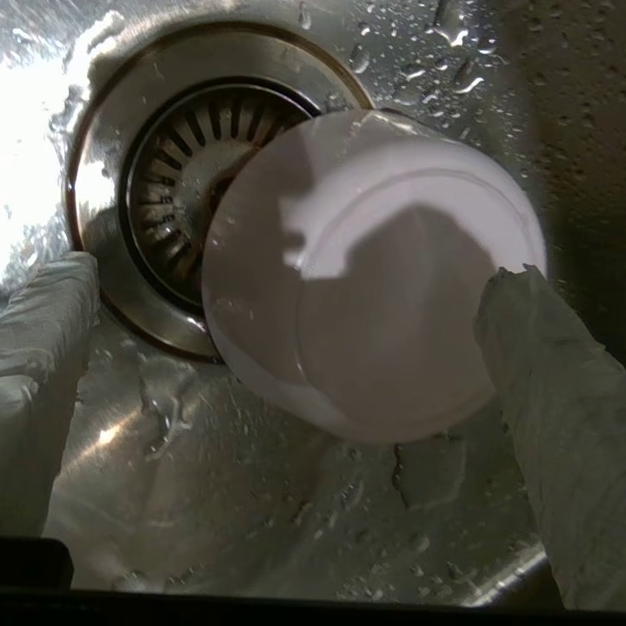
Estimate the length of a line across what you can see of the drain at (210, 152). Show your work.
Physical size ≈ 7.4 cm
Edge pixels: (145, 266), (250, 84)
Size in the image = √((250 - 145)² + (266 - 84)²) = 210 px
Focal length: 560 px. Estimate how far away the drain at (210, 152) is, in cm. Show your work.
Depth = focal length · physical size / size in the image = 560 · 7.4 / 210 = 19.7 cm
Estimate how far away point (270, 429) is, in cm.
23.3
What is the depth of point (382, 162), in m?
0.16
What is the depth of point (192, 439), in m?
0.22
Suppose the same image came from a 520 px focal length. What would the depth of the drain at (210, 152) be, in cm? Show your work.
Depth = focal length · physical size / size in the image = 520 · 7.4 / 210 = 18.3 cm
